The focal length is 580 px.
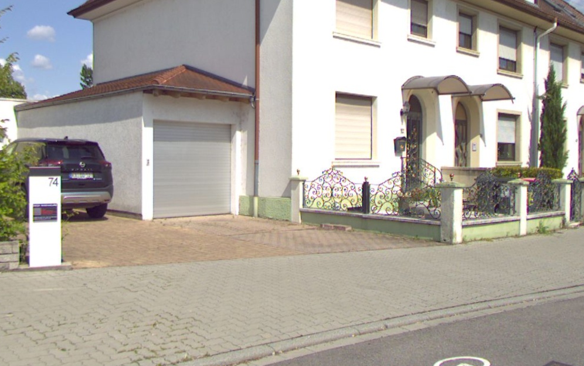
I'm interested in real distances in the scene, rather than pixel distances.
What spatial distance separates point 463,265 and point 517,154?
554 inches

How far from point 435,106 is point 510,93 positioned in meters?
2.97

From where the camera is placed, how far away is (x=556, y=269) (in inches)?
345

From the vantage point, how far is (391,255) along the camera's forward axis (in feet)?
29.1

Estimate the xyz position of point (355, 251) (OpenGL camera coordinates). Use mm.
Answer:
(928, -992, -9071)

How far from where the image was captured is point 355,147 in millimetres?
14811

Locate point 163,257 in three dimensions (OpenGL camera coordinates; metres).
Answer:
(-1.77, -0.99, -7.89)

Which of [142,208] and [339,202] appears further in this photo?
[339,202]

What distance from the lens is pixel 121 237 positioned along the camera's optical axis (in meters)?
9.56

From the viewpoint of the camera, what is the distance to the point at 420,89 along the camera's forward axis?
54.9 ft

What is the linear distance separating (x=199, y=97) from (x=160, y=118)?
1.06 metres

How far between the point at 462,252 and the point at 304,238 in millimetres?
2533

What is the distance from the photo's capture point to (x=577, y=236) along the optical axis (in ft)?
38.8

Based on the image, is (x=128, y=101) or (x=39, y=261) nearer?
(x=39, y=261)

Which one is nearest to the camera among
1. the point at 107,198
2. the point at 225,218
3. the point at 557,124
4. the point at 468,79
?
the point at 107,198

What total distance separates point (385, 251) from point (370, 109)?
6562 mm

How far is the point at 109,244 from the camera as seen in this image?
349 inches

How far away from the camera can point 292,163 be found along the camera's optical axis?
42.6ft

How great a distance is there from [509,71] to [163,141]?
12.8 metres

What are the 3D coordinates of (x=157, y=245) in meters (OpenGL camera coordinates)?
(-2.09, -0.94, -8.85)

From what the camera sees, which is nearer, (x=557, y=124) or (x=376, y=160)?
(x=376, y=160)

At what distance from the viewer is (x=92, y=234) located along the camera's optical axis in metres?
10.00

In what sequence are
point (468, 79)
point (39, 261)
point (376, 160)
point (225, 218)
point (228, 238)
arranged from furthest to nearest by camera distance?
point (468, 79) → point (376, 160) → point (225, 218) → point (228, 238) → point (39, 261)
